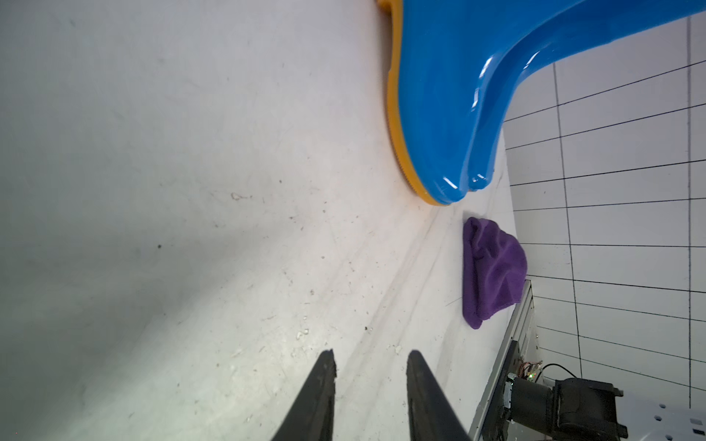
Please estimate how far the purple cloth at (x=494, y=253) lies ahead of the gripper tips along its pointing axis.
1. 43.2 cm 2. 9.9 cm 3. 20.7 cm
3.
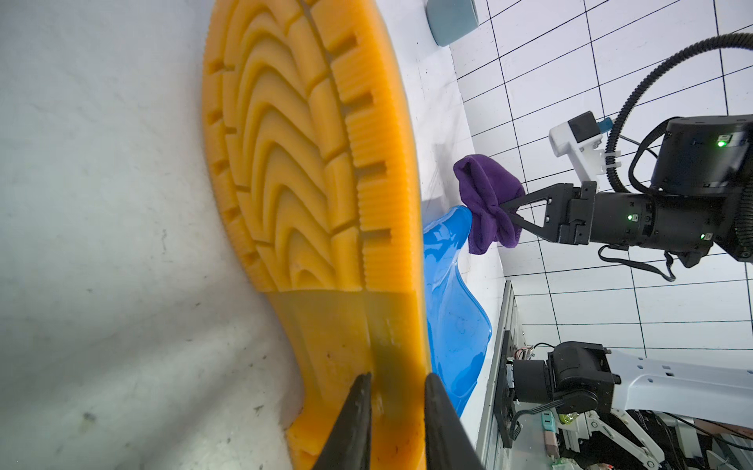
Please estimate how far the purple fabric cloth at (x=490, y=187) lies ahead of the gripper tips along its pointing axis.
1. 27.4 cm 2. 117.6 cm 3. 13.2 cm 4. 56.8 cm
1.
